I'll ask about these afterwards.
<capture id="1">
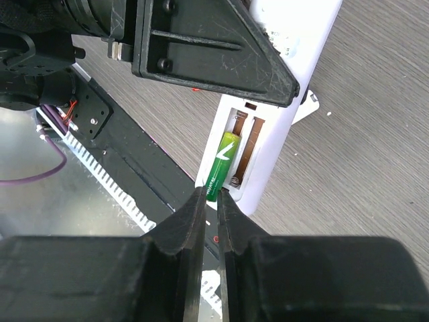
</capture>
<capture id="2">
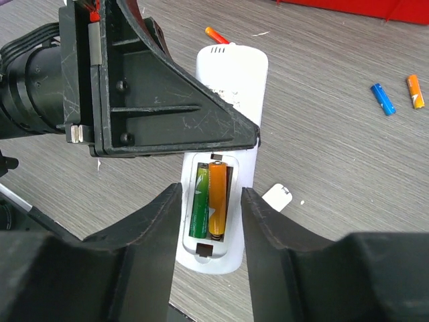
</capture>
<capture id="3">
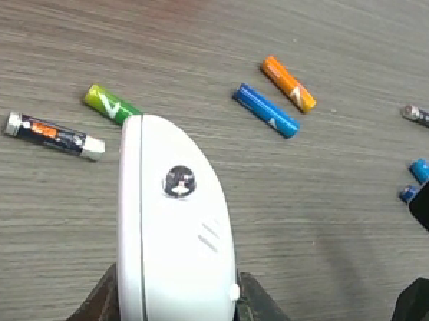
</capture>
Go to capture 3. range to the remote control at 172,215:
8.7 cm
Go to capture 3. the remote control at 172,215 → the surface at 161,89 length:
22.4 cm
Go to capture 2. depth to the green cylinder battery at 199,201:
15.3 cm
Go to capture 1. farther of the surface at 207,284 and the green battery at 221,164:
The surface at 207,284
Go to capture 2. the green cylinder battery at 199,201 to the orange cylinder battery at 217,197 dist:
1.1 cm
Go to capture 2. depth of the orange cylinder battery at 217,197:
15.1 cm
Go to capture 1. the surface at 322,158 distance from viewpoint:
32.3 cm
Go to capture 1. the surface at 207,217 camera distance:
38.8 cm
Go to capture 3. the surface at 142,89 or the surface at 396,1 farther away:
The surface at 396,1
